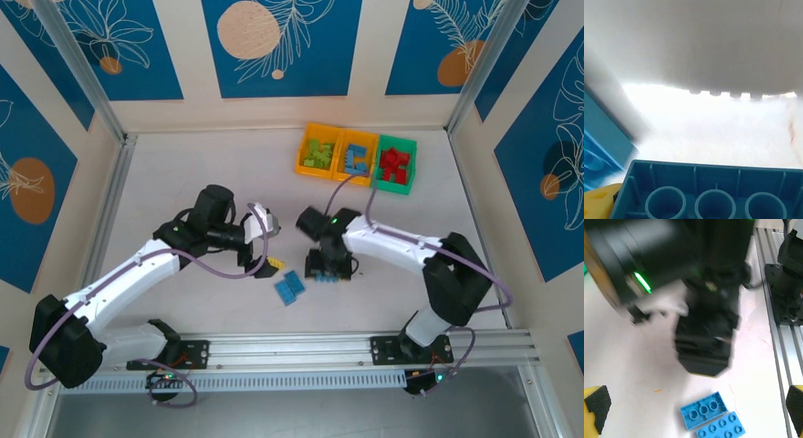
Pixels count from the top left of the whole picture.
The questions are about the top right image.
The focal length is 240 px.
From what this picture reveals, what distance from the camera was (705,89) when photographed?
5.09 inches

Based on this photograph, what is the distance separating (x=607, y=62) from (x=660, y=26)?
3.5 cm

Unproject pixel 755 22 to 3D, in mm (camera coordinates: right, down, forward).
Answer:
(28, -40, 109)

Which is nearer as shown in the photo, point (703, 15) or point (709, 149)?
point (703, 15)

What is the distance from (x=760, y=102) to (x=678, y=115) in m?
0.05

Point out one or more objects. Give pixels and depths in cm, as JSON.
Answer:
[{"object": "held brick", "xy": [715, 210], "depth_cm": 7.9}]

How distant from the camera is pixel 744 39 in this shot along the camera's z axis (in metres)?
0.11

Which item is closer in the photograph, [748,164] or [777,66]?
[777,66]

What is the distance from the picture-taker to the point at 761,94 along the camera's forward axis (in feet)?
0.41

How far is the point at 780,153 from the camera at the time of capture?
0.468ft

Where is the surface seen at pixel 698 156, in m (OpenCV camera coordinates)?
(0.003, 0.029, 0.153)

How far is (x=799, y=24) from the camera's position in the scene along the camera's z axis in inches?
4.19

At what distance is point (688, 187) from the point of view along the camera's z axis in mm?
86

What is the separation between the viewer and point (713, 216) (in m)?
0.08

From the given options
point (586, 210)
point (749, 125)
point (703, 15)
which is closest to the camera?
point (586, 210)

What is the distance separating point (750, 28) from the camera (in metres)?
0.11
